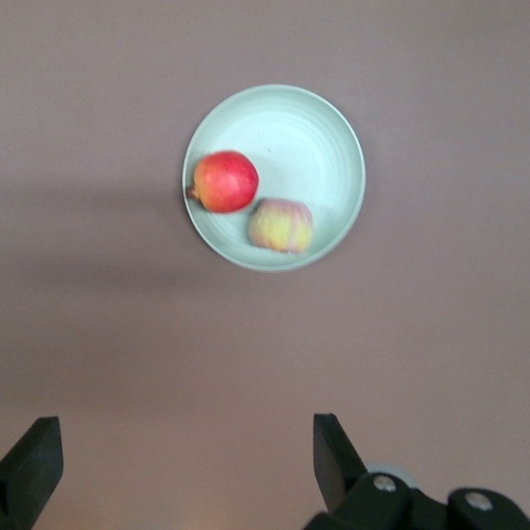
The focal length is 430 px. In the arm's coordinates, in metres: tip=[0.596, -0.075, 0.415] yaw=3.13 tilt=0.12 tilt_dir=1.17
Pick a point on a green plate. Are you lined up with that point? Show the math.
Green plate: at (313, 128)
Going straight down, the gripper lands at: (218, 243)
Gap right in the image ≈ 0.118 m
Gap up in the image ≈ 0.143 m
Image right, in the arm's axes = (cos(yaw), sin(yaw)) = (cos(3.13), sin(3.13)) = (-1.000, 0.012)
Image up, in the arm's axes = (-sin(yaw), cos(yaw)) = (-0.012, -1.000)
Move = gap right × image right + gap up × image up = 0.118 × (-1.000, 0.012) + 0.143 × (-0.012, -1.000) = (-0.120, -0.142) m
New position = tip + move = (0.596, -0.075) + (-0.120, -0.142) = (0.476, -0.217) m
Distance to move = √((-0.120)² + (-0.142)²) = 0.186 m
Lined up (within 0.02 m)? 0.186 ≥ 0.02, so no
